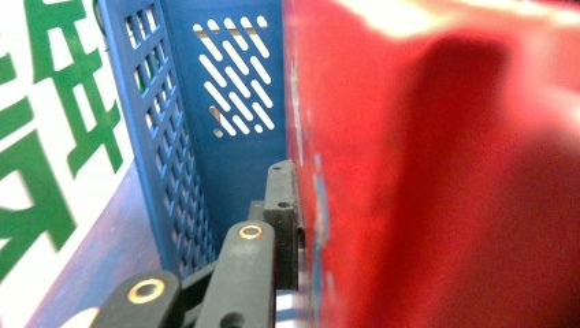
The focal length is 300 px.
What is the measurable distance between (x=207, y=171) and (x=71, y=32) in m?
0.17

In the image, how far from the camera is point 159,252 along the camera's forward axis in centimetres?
13.2

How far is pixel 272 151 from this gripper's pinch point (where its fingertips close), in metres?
0.14

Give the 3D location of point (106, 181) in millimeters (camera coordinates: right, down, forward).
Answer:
(-60, 5, 97)

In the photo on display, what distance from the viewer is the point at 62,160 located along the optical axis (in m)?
0.08

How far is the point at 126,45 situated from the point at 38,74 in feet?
0.17

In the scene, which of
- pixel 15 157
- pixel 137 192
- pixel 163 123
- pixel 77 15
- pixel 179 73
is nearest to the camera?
pixel 15 157

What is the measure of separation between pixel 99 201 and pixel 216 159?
0.16m

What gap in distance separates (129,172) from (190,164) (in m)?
0.10

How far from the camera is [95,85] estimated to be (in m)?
0.10

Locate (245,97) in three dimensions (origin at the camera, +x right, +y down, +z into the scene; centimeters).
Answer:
(-3.4, -5.1, 22.6)

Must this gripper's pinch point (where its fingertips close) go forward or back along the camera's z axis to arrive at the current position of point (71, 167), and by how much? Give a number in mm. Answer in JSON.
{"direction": "back", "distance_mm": 33}

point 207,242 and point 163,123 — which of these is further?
point 207,242

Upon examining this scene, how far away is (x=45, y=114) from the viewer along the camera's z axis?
73 mm

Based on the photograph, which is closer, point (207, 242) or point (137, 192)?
point (137, 192)

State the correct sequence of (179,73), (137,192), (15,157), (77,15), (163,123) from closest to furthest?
(15,157), (77,15), (137,192), (163,123), (179,73)

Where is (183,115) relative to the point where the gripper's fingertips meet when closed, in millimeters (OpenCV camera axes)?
(-84, -42, 96)

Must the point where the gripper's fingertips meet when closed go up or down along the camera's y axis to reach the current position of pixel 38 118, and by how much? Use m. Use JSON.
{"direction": "up", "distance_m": 0.019}

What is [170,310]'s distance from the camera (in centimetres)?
5.7

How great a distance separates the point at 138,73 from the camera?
0.435ft

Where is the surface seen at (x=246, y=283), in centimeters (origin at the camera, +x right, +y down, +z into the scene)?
(-0.9, 2.5, 6.2)

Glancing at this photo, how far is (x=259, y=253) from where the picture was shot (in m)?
0.07

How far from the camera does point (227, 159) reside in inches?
9.89

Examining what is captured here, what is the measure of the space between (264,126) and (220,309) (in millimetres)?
196

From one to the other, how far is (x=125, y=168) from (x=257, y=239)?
65mm

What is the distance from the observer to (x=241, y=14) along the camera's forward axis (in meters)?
0.19

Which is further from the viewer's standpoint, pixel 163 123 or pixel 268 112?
pixel 268 112
